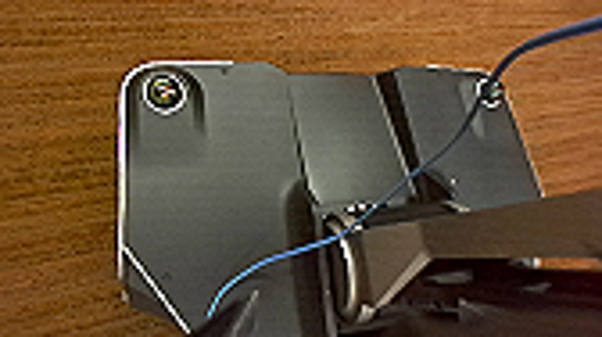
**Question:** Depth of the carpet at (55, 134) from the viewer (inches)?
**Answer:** 18.7 inches

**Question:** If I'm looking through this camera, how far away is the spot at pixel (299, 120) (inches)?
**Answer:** 20.1 inches

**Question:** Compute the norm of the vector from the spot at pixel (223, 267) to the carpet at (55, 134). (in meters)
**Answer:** 0.330 meters

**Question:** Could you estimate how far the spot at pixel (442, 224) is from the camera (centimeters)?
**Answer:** 24.9 centimeters

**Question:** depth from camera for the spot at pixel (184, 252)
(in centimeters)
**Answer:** 37.7 centimeters

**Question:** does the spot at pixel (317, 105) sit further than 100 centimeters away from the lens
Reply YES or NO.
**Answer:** NO

